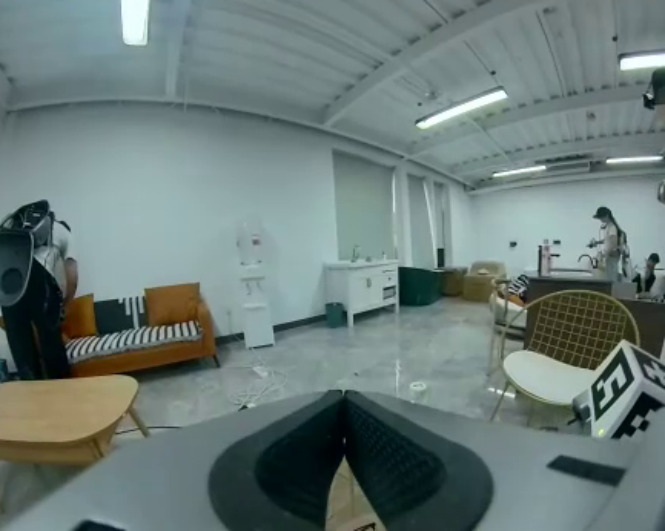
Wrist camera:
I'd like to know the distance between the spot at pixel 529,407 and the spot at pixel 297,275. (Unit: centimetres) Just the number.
263.4
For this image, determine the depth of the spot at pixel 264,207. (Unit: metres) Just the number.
2.689
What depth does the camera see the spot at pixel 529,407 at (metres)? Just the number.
1.015
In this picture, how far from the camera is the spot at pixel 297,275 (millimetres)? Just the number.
2935
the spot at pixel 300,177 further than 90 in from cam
yes
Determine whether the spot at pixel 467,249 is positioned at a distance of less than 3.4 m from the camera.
no
